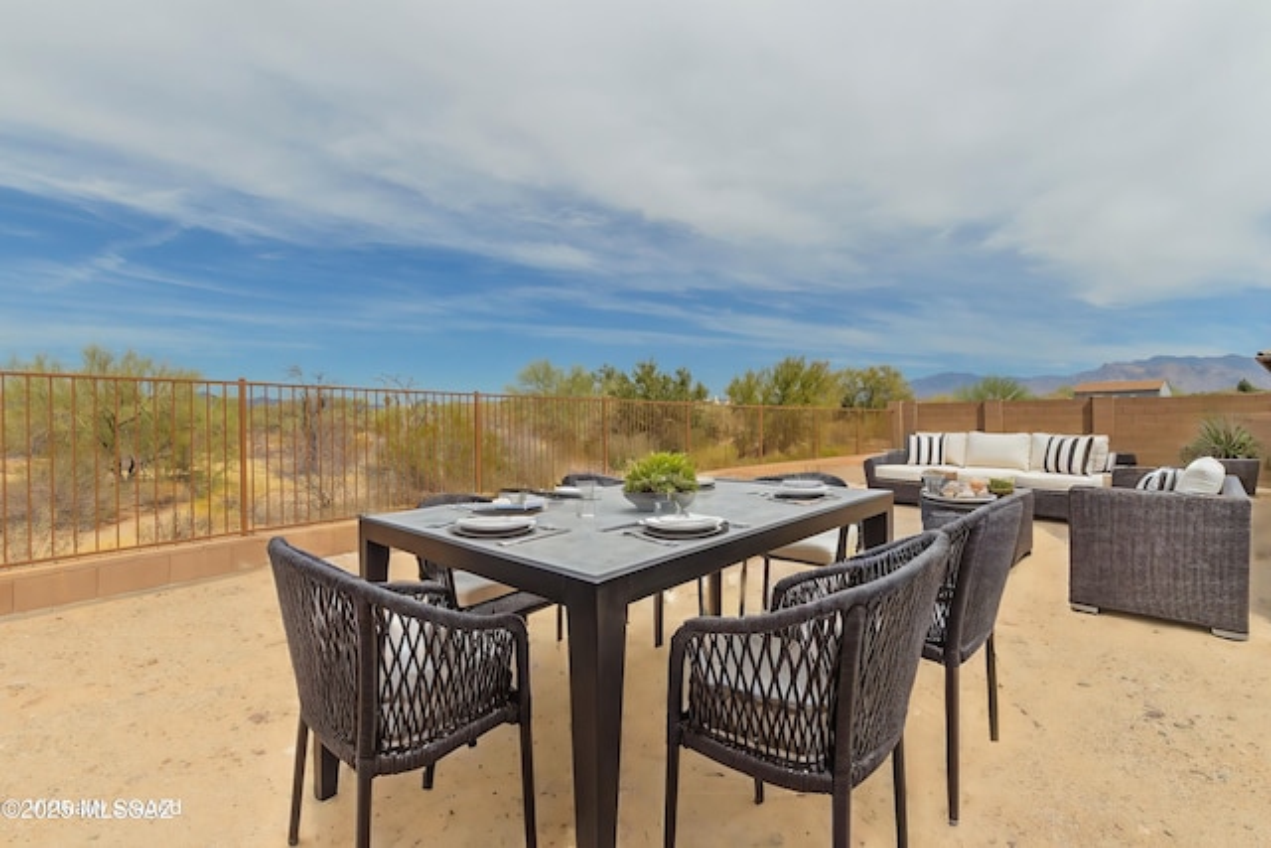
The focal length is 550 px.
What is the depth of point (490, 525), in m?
1.762
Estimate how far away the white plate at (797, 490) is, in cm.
250.4
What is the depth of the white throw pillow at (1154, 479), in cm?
380.5
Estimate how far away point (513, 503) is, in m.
2.270
